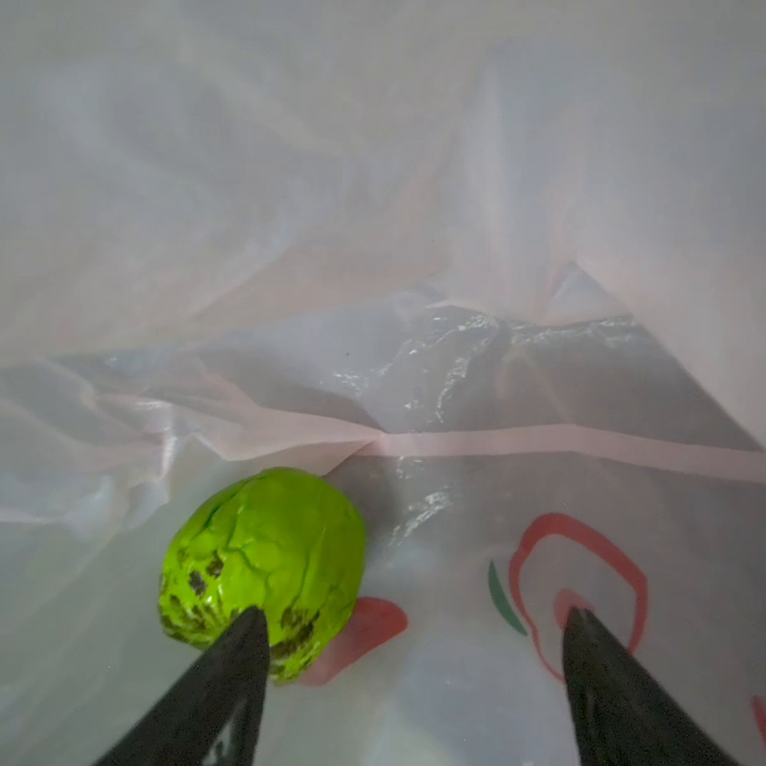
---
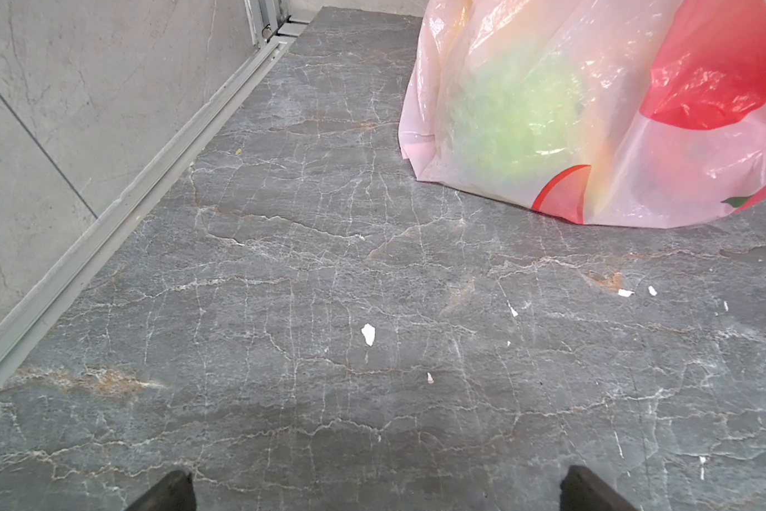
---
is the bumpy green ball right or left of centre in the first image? left
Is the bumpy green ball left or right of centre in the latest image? right
